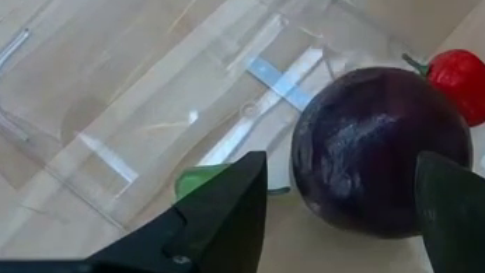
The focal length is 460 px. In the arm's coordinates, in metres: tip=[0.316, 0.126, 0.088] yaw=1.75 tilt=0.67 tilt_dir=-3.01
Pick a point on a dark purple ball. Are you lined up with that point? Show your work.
Dark purple ball: pixel (381, 154)
Going straight down, the gripper lands at: (330, 192)
Error right in the image ≈ 0.016 m
Error up in the image ≈ 0.011 m
Image right, in the arm's axes = (cos(yaw), sin(yaw)) = (cos(1.75), sin(1.75)) = (-0.178, 0.984)
Image up, in the arm's axes = (-sin(yaw), cos(yaw)) = (-0.984, -0.178)
Move = error right * image right + error up * image up = 0.016 * (-0.178, 0.984) + 0.011 * (-0.984, -0.178) = (-0.014, 0.014) m
Target = tip + move = (0.316, 0.126) + (-0.014, 0.014) = (0.302, 0.140) m
Length of the move = sqrt((-0.014)^2 + 0.014^2) = 0.01980 m
Lined up (within 0.02 m)? 0.01980 < 0.02, so yes
